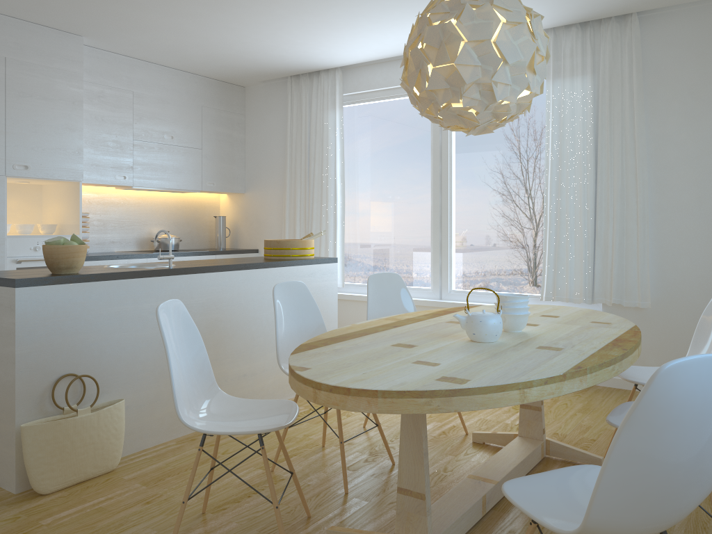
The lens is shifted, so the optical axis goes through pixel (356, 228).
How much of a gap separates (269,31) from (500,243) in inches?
99.3

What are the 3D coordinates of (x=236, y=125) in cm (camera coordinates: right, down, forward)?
(-127, -110, 657)

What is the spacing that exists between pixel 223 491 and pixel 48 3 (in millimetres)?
3418

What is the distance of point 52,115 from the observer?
4699 millimetres

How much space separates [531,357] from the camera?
214 cm

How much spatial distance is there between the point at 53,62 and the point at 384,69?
2.75m

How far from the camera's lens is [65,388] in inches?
114

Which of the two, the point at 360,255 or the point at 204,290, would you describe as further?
the point at 360,255

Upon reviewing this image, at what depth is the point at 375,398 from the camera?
171 centimetres

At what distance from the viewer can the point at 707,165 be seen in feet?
13.7

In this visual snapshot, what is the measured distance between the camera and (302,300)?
10.6ft

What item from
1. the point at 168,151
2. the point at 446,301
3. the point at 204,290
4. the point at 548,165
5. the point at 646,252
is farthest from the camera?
the point at 168,151

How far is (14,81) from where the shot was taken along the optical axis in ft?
14.7

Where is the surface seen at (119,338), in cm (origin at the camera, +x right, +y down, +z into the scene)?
(-121, 57, 314)

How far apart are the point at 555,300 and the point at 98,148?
394cm

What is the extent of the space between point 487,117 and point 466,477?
1544 millimetres

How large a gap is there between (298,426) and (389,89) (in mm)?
3271

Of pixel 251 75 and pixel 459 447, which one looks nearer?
pixel 459 447

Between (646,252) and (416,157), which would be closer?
(646,252)

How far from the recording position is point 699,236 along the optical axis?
4.22 metres

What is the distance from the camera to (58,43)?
4740mm

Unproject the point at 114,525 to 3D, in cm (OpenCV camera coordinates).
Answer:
(-95, 117, 243)

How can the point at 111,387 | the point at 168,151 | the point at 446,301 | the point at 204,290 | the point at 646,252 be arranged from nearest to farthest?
the point at 111,387 → the point at 204,290 → the point at 646,252 → the point at 446,301 → the point at 168,151
